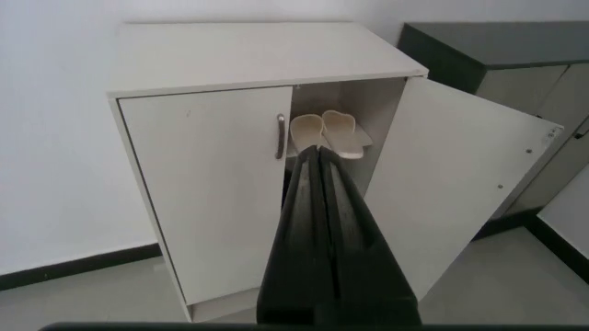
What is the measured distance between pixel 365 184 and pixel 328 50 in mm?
308

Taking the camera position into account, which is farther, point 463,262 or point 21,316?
point 463,262

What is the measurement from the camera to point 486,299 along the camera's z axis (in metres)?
0.925

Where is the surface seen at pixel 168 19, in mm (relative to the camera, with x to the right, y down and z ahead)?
(-221, -264, 533)

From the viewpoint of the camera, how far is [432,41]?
0.613 m

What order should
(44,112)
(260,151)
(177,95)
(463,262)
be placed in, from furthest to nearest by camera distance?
(463,262), (44,112), (260,151), (177,95)

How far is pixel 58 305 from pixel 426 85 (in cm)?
102.0

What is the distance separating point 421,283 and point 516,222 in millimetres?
631

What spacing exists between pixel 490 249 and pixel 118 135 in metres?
1.192

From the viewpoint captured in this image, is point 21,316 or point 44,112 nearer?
point 44,112

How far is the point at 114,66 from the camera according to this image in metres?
0.377

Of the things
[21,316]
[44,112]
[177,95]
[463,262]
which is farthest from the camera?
[463,262]

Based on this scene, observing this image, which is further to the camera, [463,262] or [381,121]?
[463,262]

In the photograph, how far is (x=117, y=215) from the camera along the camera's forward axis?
2.549 ft

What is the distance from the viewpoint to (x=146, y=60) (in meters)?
0.402

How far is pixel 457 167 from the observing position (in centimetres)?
50.3

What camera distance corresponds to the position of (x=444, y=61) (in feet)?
1.944

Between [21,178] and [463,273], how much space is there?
1221 millimetres

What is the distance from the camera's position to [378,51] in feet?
1.677

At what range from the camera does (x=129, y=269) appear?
34.54 inches

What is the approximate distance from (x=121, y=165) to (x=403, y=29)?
2.335 ft

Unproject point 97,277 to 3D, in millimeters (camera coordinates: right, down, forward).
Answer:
(-559, 311, 855)

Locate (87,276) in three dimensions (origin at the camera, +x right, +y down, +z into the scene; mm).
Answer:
(-586, 308, 855)
